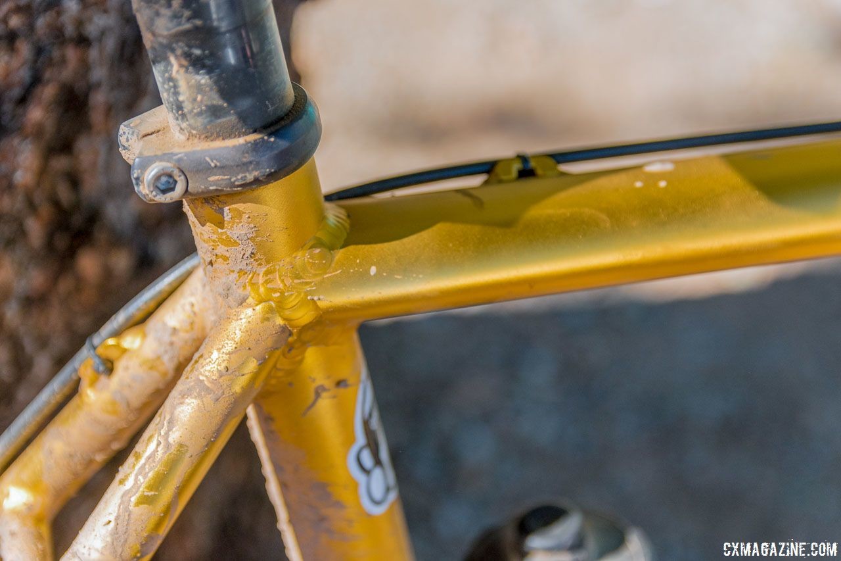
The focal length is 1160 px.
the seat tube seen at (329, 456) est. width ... 28 millimeters
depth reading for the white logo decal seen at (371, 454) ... 267 millimeters
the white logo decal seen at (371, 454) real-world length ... 33 millimeters
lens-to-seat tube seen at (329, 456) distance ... 259 millimeters
